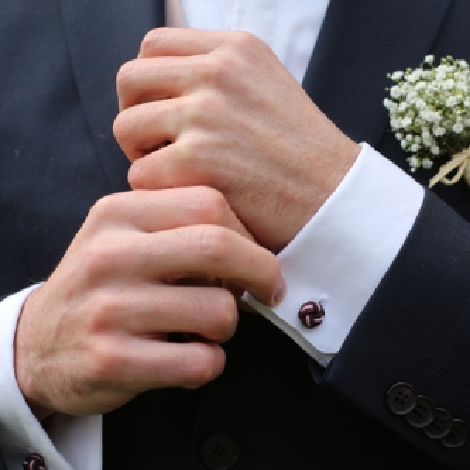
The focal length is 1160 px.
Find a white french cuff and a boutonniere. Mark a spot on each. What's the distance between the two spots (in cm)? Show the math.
White french cuff: at (345, 253), depth ≈ 55.4 cm
Boutonniere: at (449, 117), depth ≈ 60.8 cm
Gap in the image plane ≈ 9.1 cm
Depth gap = 60.8 - 55.4 = 5.4 cm
Total distance = √(gap in the image plane² + depth gap²) = √(9.1² + 5.4²) = 10.6 cm
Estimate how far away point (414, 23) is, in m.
0.641
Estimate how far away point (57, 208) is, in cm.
63.8
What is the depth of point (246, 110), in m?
0.551
